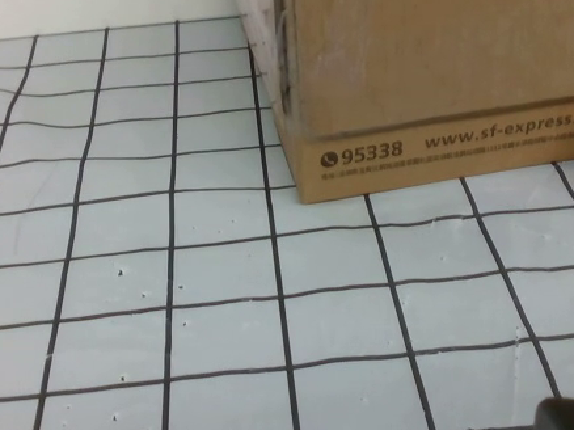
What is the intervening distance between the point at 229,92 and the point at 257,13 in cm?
9.9

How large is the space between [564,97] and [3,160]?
30.3 centimetres

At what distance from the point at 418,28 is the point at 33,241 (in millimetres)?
213

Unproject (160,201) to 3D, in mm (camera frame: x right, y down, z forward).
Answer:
(-66, -7, 415)

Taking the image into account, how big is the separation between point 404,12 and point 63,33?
1.040ft

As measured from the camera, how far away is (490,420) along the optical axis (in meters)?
0.296

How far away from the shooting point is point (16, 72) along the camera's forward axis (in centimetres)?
53.2

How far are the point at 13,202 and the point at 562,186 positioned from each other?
0.283 meters

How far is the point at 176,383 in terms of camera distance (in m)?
0.320

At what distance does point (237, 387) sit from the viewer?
0.317 m

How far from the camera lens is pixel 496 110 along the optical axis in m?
0.377

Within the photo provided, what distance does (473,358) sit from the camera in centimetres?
31.9

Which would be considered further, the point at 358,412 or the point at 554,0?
the point at 554,0

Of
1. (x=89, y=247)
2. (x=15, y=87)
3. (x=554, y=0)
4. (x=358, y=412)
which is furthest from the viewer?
(x=15, y=87)

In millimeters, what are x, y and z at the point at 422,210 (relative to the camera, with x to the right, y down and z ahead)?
(67, -2, 390)

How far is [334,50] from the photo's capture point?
339mm

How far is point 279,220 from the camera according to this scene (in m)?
0.395

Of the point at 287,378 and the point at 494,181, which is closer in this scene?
the point at 287,378

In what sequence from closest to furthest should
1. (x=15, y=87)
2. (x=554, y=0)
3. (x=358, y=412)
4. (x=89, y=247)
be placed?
(x=358, y=412), (x=554, y=0), (x=89, y=247), (x=15, y=87)

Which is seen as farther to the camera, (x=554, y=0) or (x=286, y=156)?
(x=286, y=156)

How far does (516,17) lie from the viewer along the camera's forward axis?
13.64 inches

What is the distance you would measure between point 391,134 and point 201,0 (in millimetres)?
246

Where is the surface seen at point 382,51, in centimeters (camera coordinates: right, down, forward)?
(4.1, -7.0, 34.4)
